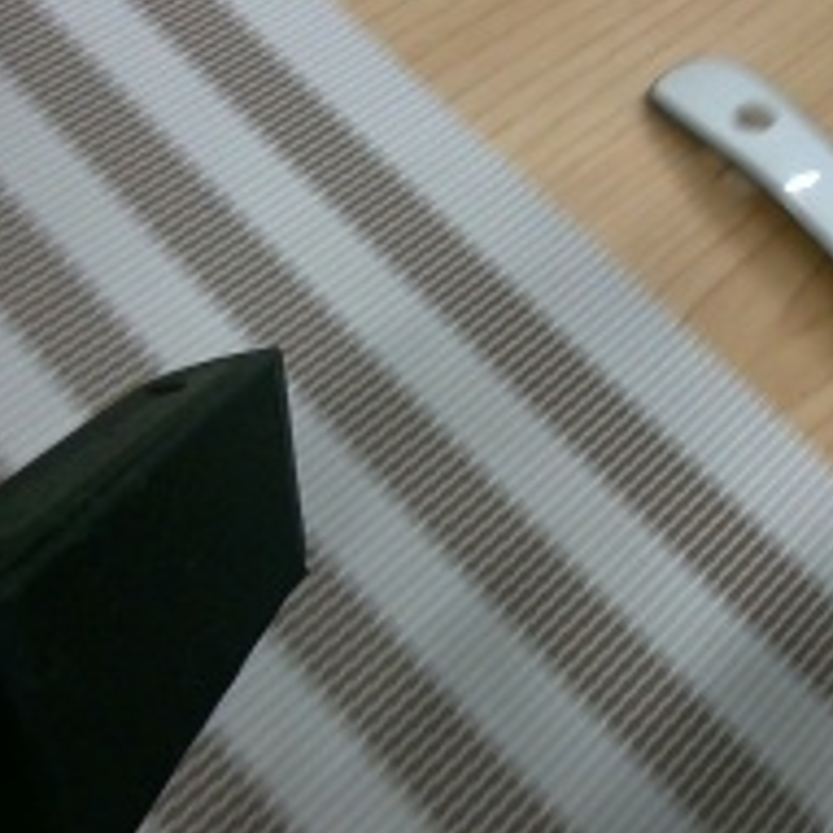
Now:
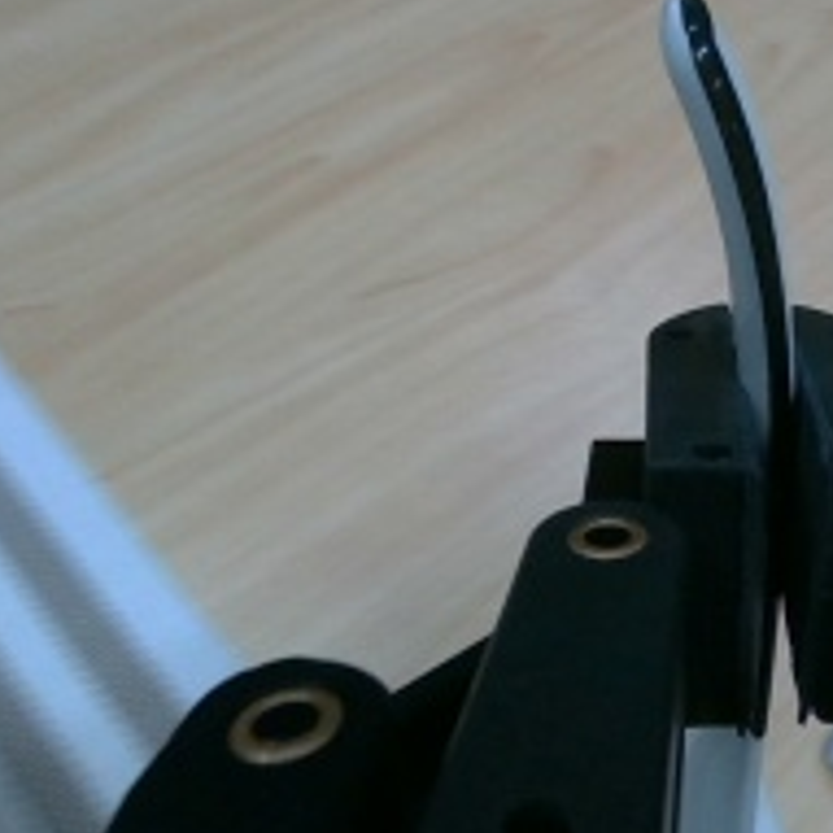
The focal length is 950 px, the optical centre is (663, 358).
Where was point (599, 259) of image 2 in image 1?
out of view
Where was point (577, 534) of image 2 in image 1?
on the gripper
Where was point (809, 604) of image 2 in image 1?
on the gripper
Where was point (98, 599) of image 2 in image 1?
out of view
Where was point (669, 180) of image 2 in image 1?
out of view
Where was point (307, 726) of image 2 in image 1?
on the gripper
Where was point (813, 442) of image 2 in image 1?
on the gripper
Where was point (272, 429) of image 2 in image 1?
out of view
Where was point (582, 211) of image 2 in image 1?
out of view
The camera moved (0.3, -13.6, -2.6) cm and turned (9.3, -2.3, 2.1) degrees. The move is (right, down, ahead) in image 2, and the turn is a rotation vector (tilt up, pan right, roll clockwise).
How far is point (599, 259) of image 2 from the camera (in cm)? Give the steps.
In image 1: out of view, so can't triangulate
Estimated depth ~ 29.7 cm
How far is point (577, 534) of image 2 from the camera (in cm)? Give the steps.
In image 1: it moves with the camera, so can't triangulate
Estimated depth ~ 7.3 cm
